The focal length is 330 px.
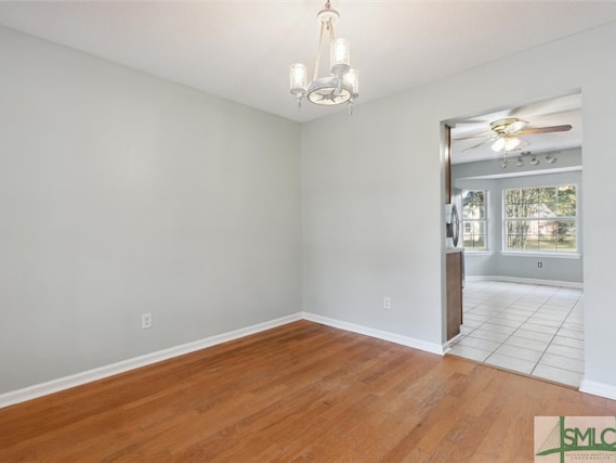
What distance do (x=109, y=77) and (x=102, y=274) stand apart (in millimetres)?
1608

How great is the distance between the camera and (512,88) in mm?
2694

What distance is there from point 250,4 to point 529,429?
3.03 m

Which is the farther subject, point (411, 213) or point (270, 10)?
point (411, 213)

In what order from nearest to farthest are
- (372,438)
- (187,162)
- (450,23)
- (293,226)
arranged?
1. (372,438)
2. (450,23)
3. (187,162)
4. (293,226)

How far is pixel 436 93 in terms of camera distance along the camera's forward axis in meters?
3.10

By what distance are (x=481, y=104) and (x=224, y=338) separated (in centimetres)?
328

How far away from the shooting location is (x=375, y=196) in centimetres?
358

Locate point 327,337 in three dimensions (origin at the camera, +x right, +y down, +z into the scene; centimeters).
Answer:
(21, 115, 354)

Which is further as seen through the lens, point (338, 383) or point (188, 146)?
point (188, 146)

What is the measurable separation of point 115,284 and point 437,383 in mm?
2675

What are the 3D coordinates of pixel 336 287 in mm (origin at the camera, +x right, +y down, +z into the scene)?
(336, 681, 3967)

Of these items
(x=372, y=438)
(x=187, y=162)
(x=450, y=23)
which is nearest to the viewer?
(x=372, y=438)

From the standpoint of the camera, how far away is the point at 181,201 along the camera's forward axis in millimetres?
3069

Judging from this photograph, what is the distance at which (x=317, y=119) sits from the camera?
410cm

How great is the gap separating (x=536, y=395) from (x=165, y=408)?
8.38 ft

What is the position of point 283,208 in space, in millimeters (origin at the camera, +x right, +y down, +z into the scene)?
(-316, -285, 4063)

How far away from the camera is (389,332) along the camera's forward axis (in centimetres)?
347

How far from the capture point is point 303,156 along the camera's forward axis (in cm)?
428

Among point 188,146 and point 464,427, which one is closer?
point 464,427

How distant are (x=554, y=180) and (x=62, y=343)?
27.3 feet

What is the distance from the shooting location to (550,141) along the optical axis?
5.47 m

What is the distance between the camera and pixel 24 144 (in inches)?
87.2
